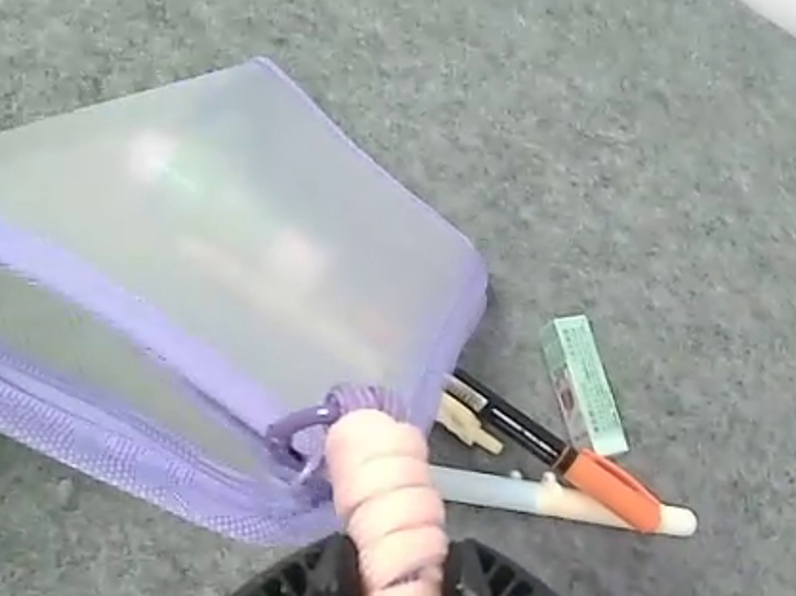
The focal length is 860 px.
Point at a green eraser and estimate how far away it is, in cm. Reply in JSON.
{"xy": [569, 352], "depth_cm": 34.8}
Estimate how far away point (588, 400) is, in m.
0.34
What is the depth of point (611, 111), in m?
0.41
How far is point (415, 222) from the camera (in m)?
0.34
